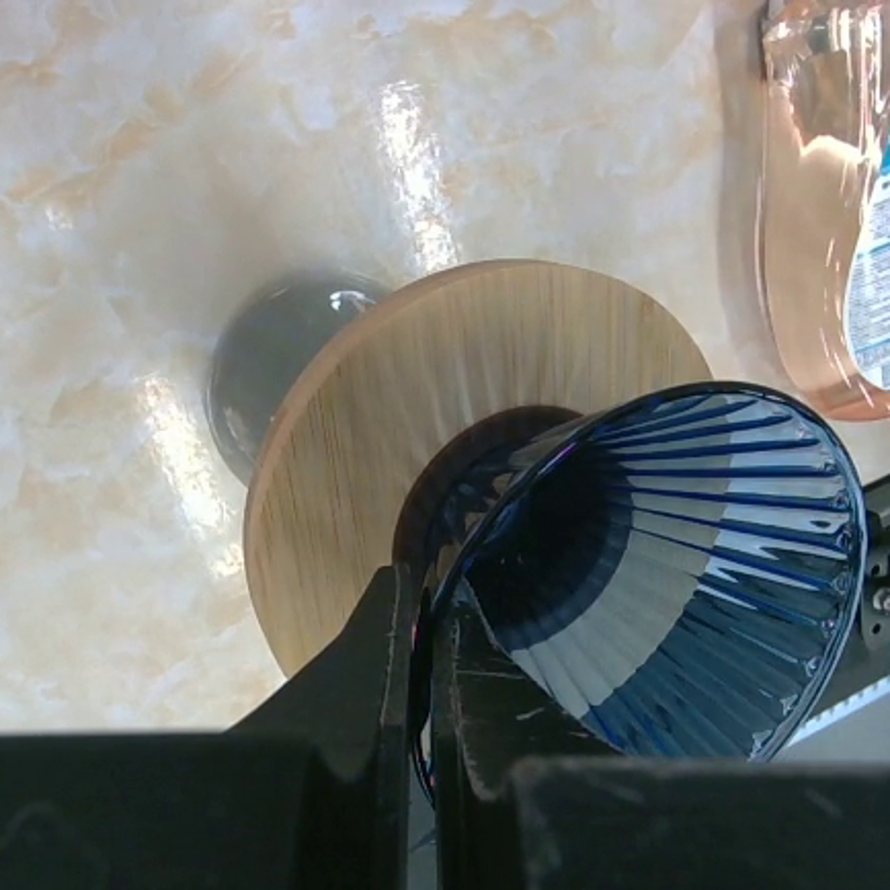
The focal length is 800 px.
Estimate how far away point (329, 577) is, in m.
0.167
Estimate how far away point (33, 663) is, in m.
0.302
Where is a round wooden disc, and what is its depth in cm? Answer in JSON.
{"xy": [480, 339], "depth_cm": 16.3}
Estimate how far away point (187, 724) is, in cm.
33.5
